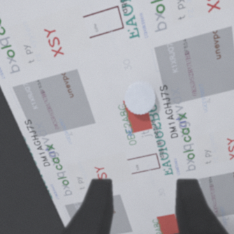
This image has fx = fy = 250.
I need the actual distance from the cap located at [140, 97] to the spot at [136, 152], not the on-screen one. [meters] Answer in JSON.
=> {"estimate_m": 0.088}
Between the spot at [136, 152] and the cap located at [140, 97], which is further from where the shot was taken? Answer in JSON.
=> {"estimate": "spot at [136, 152]"}
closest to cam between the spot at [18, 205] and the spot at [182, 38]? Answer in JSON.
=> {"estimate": "spot at [182, 38]"}
